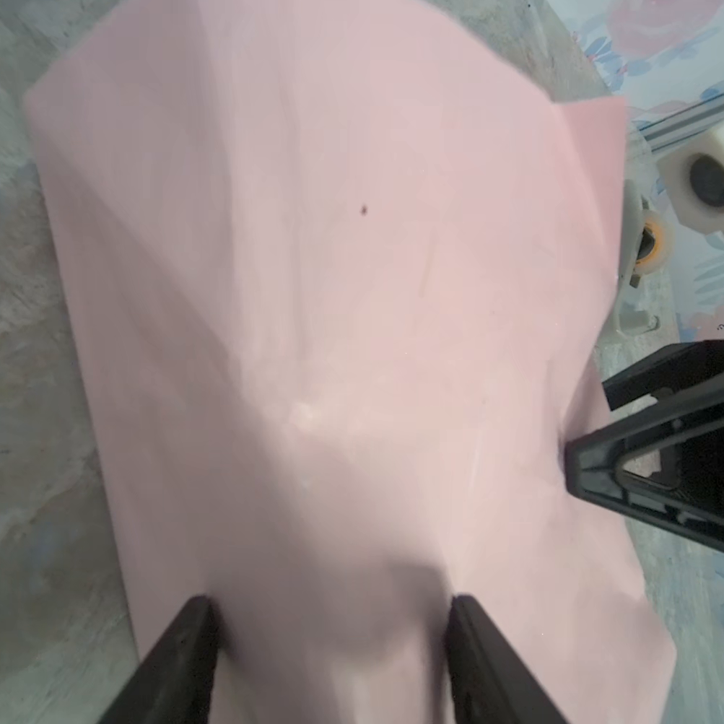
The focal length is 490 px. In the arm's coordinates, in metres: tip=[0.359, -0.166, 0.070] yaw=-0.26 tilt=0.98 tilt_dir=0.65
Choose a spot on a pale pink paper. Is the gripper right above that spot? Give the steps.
Pale pink paper: pixel (335, 212)
Where the gripper would land: (332, 623)
Gap right in the image ≈ -0.023 m
Gap up in the image ≈ 0.063 m
Image right, in the arm's axes = (cos(yaw), sin(yaw)) = (cos(-0.26), sin(-0.26)) = (0.966, -0.257)
Image up, in the arm's axes = (-sin(yaw), cos(yaw)) = (0.257, 0.966)
Move = gap right * image right + gap up * image up = -0.023 * (0.966, -0.257) + 0.063 * (0.257, 0.966) = (-0.006, 0.067) m
Goal = tip + move = (0.359, -0.166) + (-0.006, 0.067) = (0.353, -0.099) m
Length of the move = sqrt((-0.006)^2 + 0.067^2) = 0.067 m
Lined up (within 0.02 m)? 0.067 >= 0.02, so no
